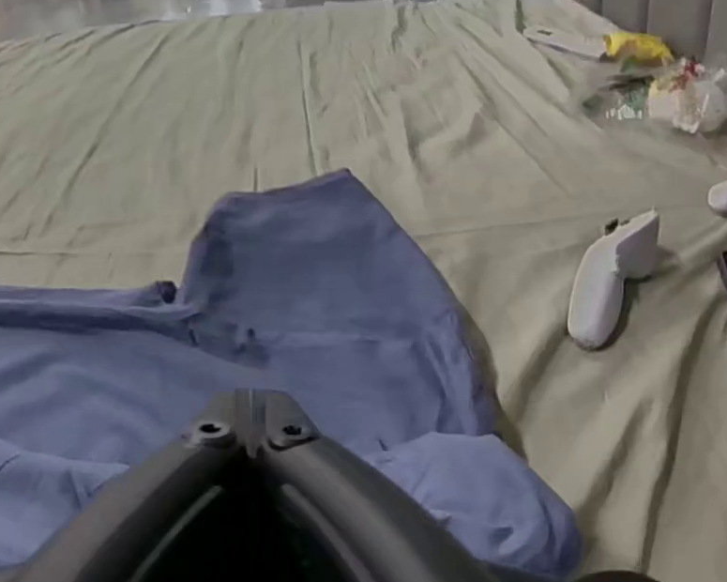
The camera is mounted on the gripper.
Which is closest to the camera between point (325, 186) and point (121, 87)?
point (325, 186)
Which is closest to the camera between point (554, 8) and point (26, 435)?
point (26, 435)
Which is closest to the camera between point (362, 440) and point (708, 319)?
point (362, 440)
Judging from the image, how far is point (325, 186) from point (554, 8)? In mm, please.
764 mm
